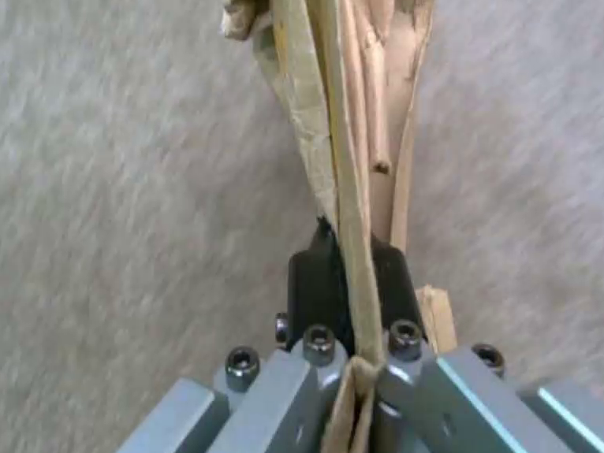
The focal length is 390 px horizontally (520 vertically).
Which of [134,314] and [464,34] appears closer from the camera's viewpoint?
[134,314]

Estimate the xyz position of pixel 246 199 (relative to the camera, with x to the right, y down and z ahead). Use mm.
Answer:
(-27, -9, 183)

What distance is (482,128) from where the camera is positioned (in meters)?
0.207

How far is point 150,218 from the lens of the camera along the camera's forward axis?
17.6cm

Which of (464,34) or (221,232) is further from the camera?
(464,34)

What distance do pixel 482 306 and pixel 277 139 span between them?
0.117 metres

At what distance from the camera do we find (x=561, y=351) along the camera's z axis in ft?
0.591

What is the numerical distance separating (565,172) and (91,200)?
24.1 centimetres

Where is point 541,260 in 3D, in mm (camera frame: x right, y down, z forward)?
(120, 13, 191)

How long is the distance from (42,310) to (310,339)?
0.131m

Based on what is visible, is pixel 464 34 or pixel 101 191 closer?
pixel 101 191

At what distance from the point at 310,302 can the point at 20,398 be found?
0.425ft

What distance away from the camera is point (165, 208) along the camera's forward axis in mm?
178

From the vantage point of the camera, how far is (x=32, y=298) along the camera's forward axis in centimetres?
16.2

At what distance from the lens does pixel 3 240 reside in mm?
167

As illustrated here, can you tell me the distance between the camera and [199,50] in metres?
0.202

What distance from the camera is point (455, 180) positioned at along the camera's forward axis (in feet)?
0.648

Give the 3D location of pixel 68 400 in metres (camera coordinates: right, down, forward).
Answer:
(-0.096, 0.054, 0.154)

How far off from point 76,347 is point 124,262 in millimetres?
32

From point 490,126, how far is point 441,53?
0.134ft

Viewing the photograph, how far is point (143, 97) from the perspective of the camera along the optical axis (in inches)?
7.55
